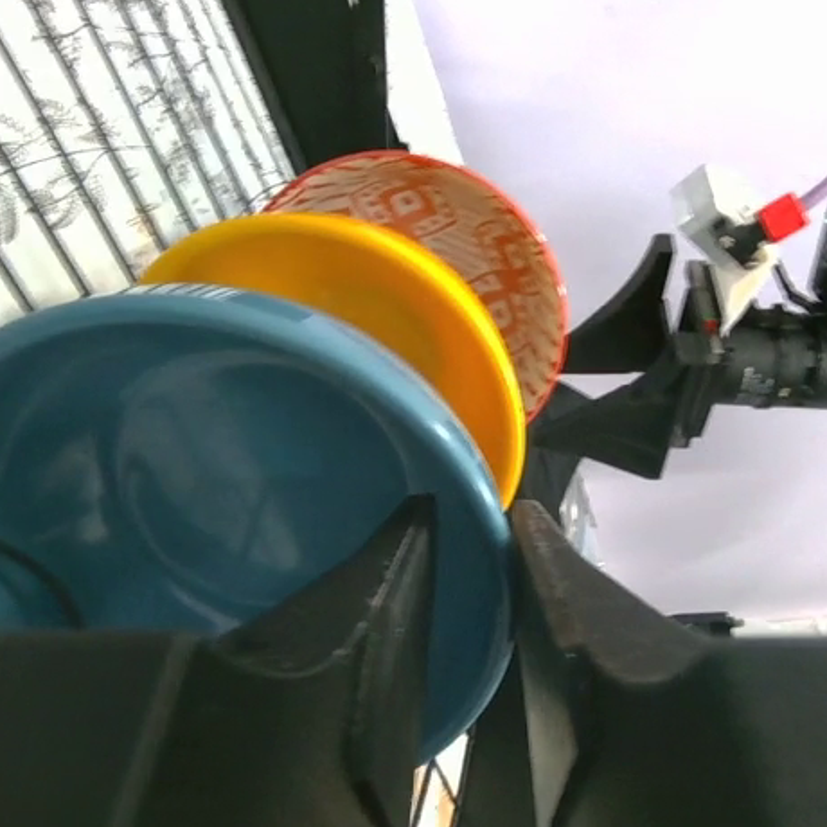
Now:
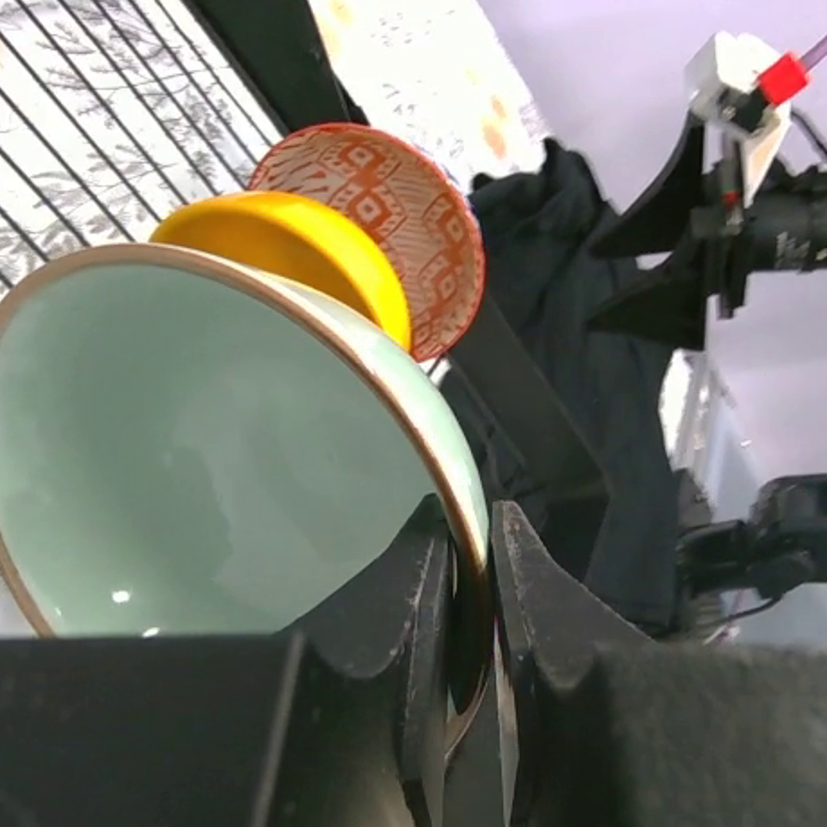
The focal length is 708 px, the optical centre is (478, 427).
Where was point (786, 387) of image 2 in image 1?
[646, 510]
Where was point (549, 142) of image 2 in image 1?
hidden
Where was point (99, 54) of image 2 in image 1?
out of view
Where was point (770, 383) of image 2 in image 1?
[632, 505]
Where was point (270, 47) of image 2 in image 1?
[303, 39]
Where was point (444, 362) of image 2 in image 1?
hidden
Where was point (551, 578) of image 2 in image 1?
on the gripper
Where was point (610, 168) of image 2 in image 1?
hidden
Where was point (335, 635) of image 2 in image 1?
on the gripper
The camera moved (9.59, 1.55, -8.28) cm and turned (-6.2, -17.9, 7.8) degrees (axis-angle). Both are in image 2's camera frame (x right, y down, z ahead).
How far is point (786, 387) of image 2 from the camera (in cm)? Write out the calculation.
In image 1: (646, 510)
Lens distortion: small
Without the rotation = (646, 510) rotated by (6.2, 17.9, -7.8) degrees = (911, 396)
Shift in x = 911 − 786 = 125 px
Pixels from centre = 911 − 478 = 433 px
Depth = (focal length × move right − pixels from centre × move ahead) ÷ shift = (708 × 9.59 − 433 × (-8.28)) ÷ 125 = (6789.72 − (-3585.24)) ÷ 125 = 10374.96 ÷ 125 = 83.0 cm
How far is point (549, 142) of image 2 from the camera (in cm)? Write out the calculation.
In image 1: hidden, so can't triangulate
Depth ≈ 57.5 cm
